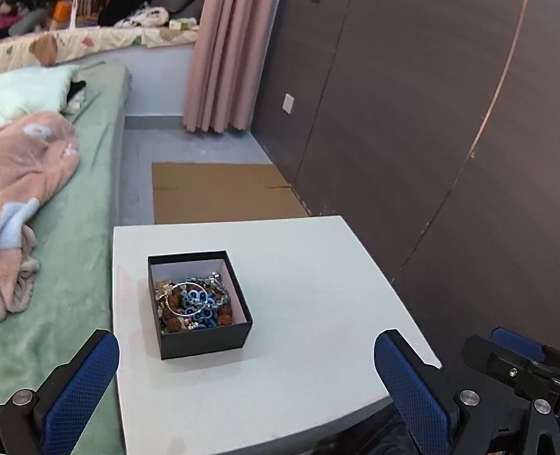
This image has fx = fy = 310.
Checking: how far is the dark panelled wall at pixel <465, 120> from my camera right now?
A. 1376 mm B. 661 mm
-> B. 661 mm
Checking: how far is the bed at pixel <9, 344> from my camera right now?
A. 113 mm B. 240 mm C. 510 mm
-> B. 240 mm
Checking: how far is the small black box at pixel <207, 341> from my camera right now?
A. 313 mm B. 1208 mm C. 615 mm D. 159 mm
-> A. 313 mm
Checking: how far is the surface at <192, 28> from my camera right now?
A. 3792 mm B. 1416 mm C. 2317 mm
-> B. 1416 mm
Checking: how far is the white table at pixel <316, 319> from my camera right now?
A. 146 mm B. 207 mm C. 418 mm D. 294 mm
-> C. 418 mm
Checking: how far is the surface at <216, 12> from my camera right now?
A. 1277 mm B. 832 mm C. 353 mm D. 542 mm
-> A. 1277 mm
